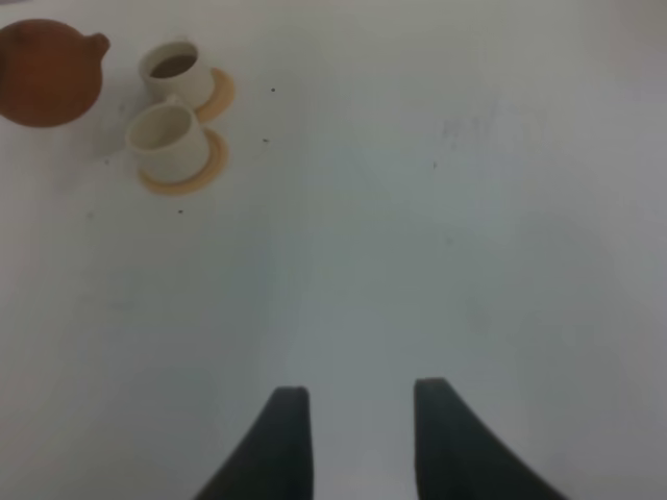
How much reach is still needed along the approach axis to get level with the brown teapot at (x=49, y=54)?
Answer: 28.1 cm
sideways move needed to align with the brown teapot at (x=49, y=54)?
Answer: left: 15.5 cm
